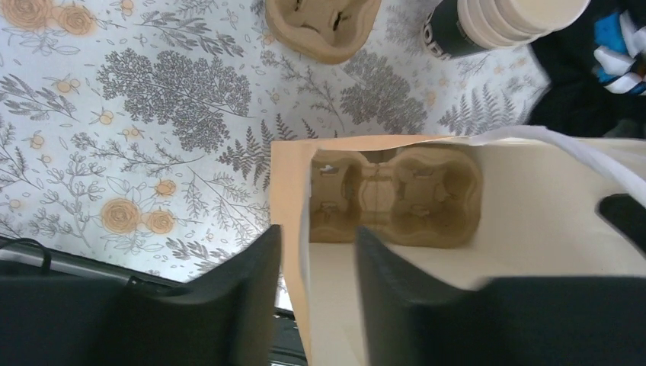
The surface at (372, 220) and the carrier located at (396, 194) are 4.2 cm apart.
The distance between the lens and the surface at (205, 45) is 35.7 cm.
Of the surface at (580, 76) and the carrier located at (396, 194), the shallower in depth is the carrier located at (396, 194).
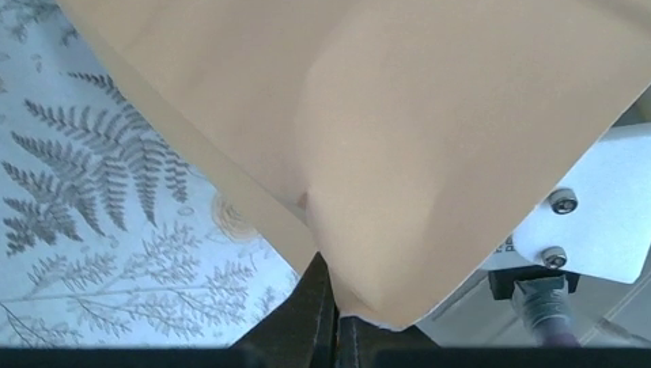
The surface at (472, 94) and the surface at (451, 121) are 0.9 cm apart.
The distance between the lens and the surface at (431, 276) is 11.6 cm.
Of the surface at (590, 253) and the surface at (49, 166), the shallower in depth is the surface at (590, 253).
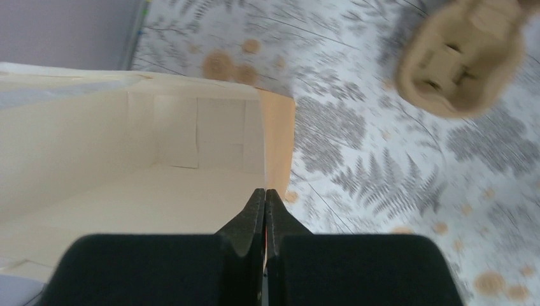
The blurred carrier located at (458, 60) and the surface at (211, 104) are 30.3 cm apart.
The distance between the lens and the paper bag located at (83, 127) is 25.6 cm.
Of the surface at (235, 43) and the blurred carrier located at (458, 60), the shallower in depth is the blurred carrier located at (458, 60).
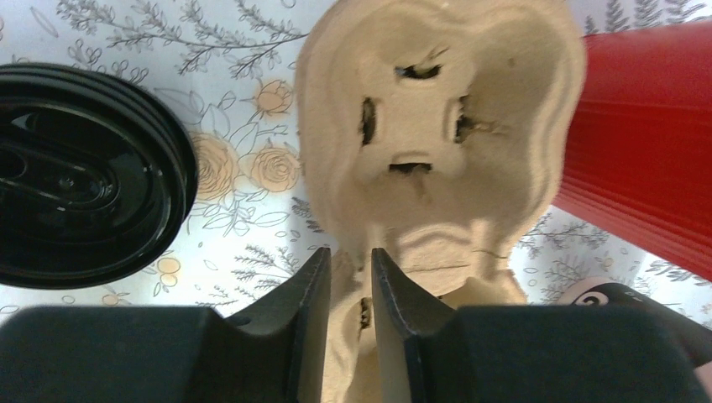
The brown pulp cup carrier located at (437, 126) and the round black lid located at (75, 168) are 15.6 cm apart.
The distance between the lens and the round black lid located at (75, 168) is 14.4 cm.
Of the surface at (327, 79) and the brown pulp cup carrier located at (437, 126), the shallower in depth is the surface at (327, 79).
